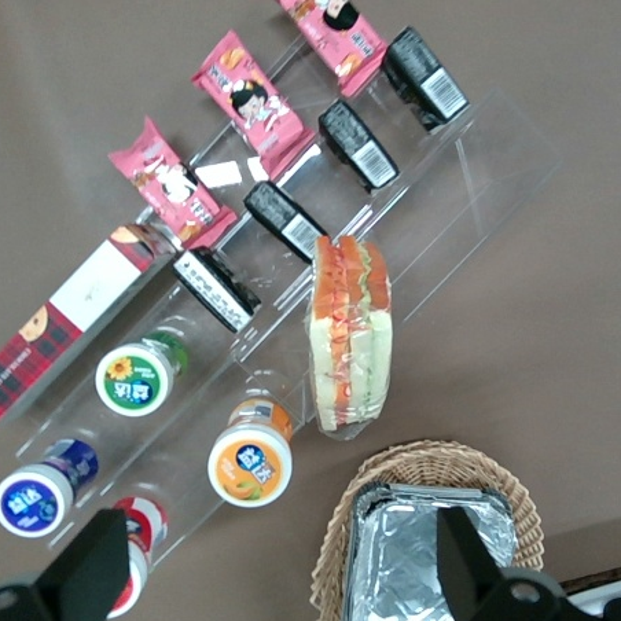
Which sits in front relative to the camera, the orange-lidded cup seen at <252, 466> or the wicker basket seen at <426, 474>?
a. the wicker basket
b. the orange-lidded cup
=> b.
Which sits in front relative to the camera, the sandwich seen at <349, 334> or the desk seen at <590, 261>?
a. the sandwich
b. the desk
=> a.
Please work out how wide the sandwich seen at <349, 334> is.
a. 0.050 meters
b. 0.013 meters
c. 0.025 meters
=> a.
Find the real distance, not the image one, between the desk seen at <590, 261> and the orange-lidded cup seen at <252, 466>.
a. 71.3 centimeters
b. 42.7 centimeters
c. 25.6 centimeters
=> b.
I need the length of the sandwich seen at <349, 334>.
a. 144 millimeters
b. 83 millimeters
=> a.
